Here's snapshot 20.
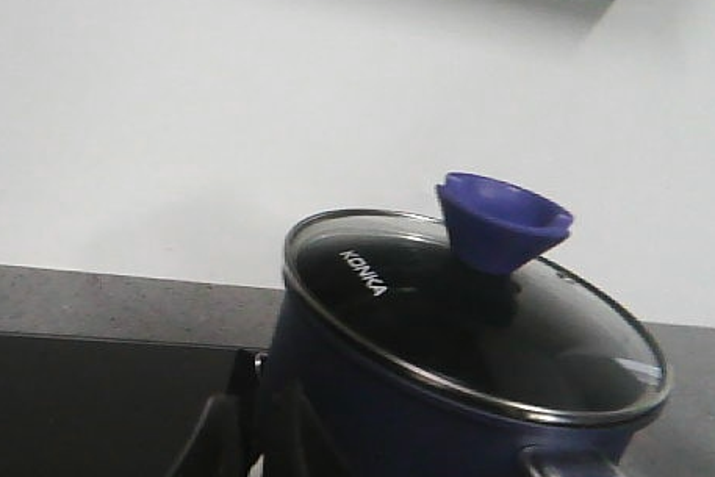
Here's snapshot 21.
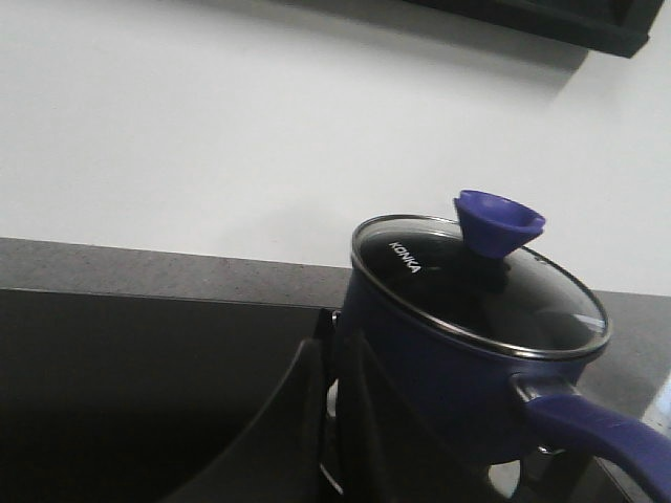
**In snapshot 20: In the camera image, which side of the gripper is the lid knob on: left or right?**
right

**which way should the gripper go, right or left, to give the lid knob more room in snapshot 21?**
left

